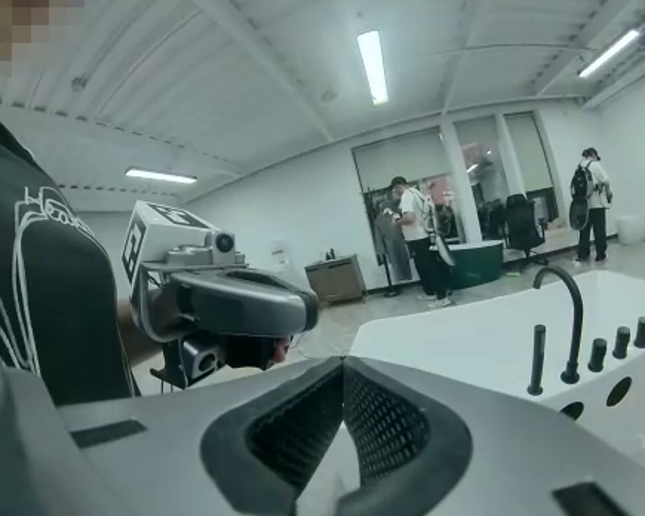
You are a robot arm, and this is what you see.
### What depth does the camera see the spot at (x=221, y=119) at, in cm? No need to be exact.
238 cm

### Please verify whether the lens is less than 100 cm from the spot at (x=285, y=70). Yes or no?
no

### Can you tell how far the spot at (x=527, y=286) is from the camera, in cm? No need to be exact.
200 cm

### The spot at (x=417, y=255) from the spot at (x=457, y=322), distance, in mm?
1772 mm

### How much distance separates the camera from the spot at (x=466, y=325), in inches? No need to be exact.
34 in

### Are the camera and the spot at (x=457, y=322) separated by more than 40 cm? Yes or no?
yes

